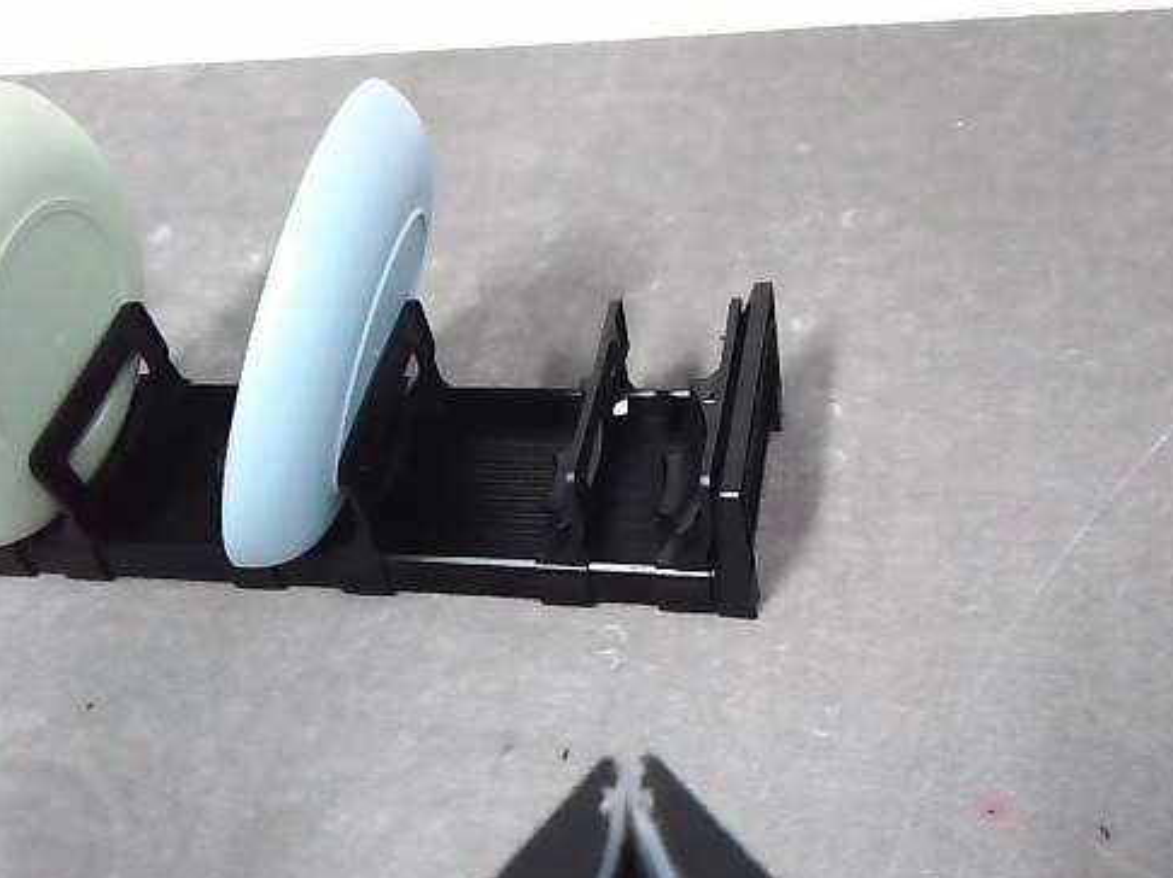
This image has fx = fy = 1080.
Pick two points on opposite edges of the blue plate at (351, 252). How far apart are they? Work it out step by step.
Real size ≈ 18.3 cm
Edge pixels: (246, 566), (402, 99)
Size in the image = √((402 − 246)² + (566 − 99)²) = 492 px
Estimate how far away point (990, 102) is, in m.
0.630
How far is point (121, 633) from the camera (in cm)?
50.1
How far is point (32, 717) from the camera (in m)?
0.480
